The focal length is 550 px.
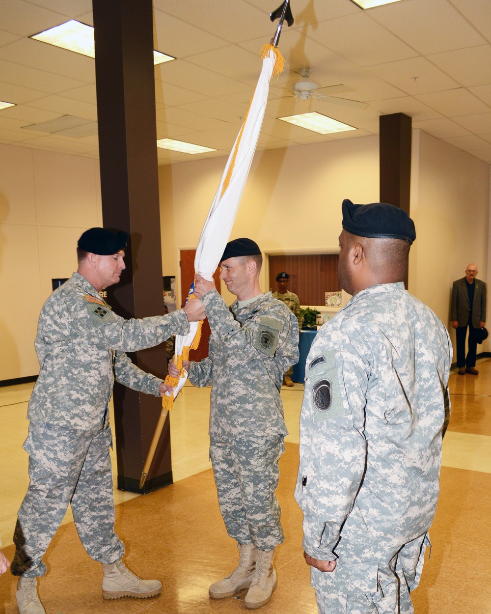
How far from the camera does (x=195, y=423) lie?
19.6 feet

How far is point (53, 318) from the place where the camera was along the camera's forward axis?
2.52 m

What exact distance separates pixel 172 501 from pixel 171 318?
6.16ft

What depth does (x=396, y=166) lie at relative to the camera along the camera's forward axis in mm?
7270

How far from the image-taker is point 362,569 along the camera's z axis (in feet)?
4.96

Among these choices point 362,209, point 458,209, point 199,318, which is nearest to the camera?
point 362,209

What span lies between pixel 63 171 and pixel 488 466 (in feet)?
24.7

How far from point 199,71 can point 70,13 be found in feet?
5.11

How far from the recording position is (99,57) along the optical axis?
12.7 ft

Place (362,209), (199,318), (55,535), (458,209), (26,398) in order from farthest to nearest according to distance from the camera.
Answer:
(458,209), (26,398), (55,535), (199,318), (362,209)

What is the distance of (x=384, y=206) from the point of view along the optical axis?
1.59 m

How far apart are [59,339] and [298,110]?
203 inches

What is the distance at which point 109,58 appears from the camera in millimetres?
3809

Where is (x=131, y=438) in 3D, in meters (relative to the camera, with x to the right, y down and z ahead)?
(-0.83, 0.96, 4.04)

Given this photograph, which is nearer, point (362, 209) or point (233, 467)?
point (362, 209)

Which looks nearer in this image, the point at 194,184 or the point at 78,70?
the point at 78,70

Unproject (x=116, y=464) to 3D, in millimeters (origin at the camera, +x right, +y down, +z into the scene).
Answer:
(-1113, 1353, 4758)

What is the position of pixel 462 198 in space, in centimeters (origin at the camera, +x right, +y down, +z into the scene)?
(372, -187, 949)

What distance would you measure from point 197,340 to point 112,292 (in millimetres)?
1524

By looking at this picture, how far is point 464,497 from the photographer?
3850 mm

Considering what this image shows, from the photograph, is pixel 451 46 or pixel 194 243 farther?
pixel 194 243

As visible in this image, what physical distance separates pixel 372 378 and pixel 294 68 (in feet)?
15.6

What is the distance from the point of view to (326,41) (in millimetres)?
4852
